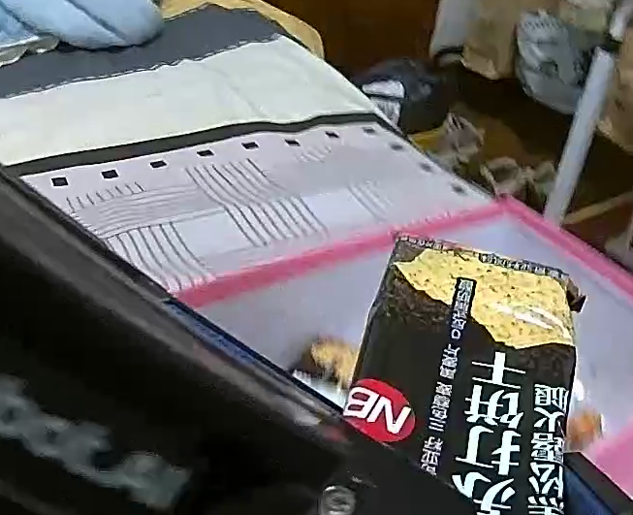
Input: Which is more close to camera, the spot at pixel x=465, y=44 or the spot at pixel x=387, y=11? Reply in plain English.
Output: Of the spot at pixel x=465, y=44 and the spot at pixel x=387, y=11, the camera is closer to the spot at pixel x=387, y=11.
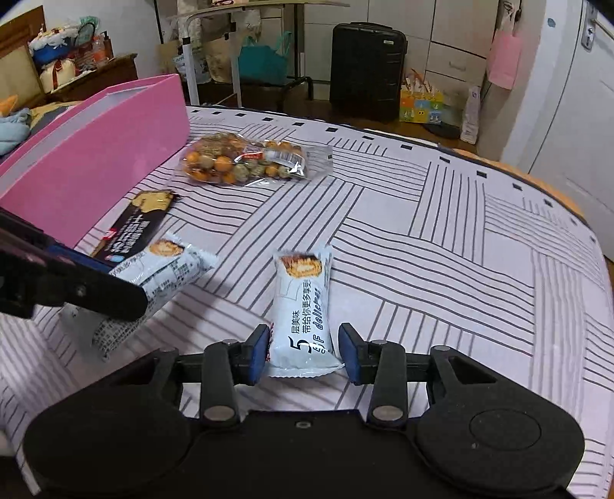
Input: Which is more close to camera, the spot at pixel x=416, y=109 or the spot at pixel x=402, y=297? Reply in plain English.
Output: Of the spot at pixel x=416, y=109 and the spot at pixel x=402, y=297, the camera is closer to the spot at pixel x=402, y=297.
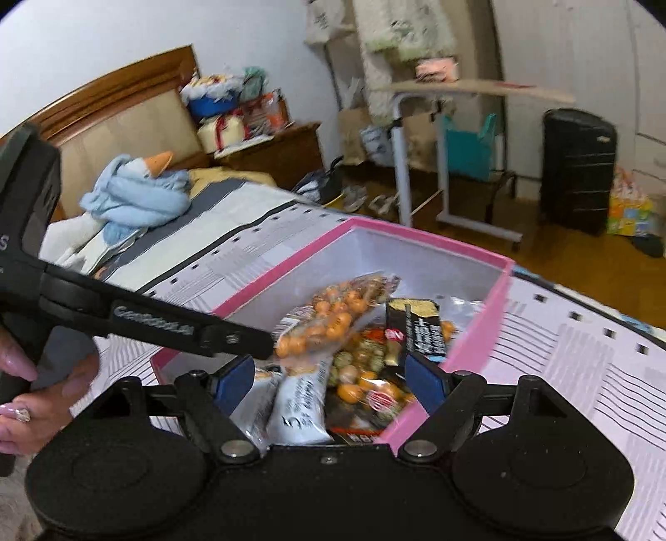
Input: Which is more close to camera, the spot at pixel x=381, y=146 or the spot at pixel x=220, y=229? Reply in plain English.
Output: Of the spot at pixel x=381, y=146 and the spot at pixel x=220, y=229, the camera is closer to the spot at pixel x=220, y=229.
